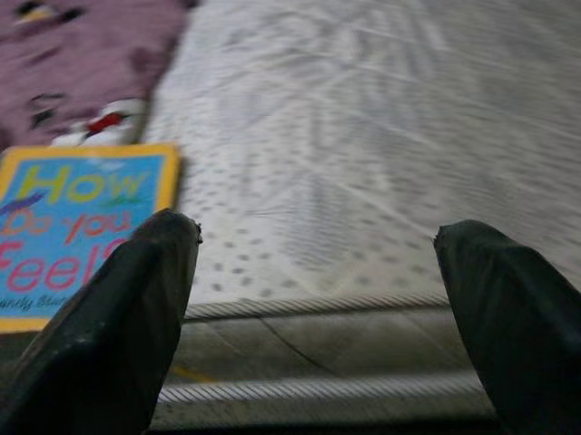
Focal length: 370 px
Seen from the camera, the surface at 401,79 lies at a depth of 44.3 cm.
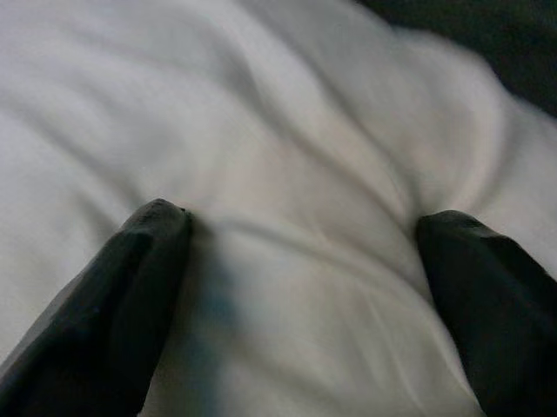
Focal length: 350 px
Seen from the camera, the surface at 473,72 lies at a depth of 11.8 cm.
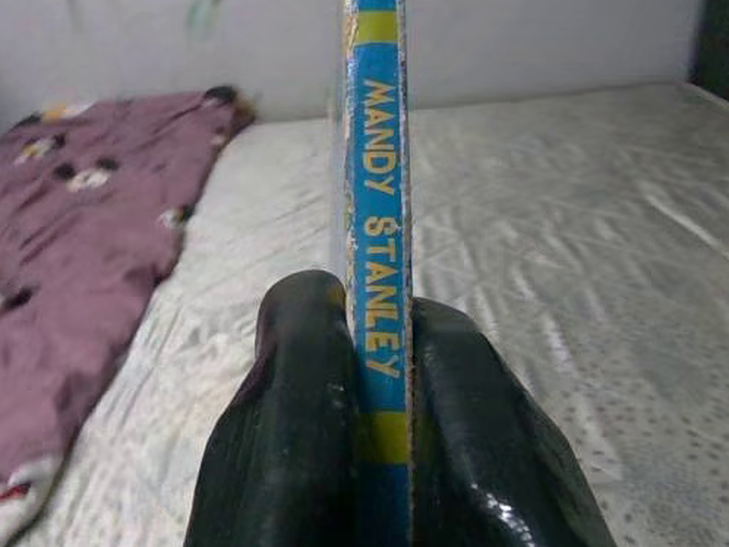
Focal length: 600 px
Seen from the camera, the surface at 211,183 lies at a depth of 114.6 cm.
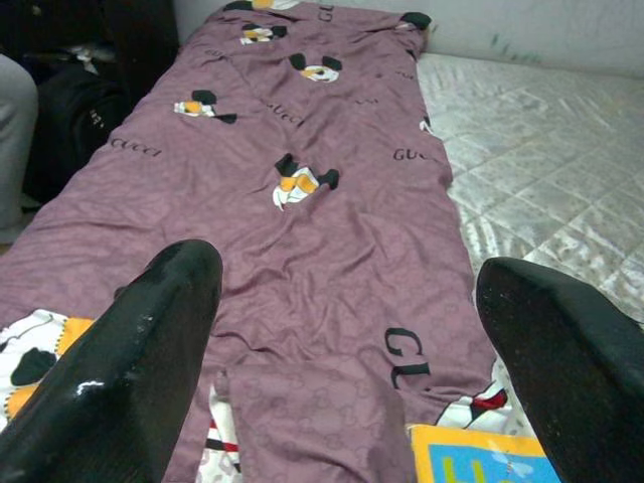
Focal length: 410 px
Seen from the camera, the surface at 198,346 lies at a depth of 8.7 cm.
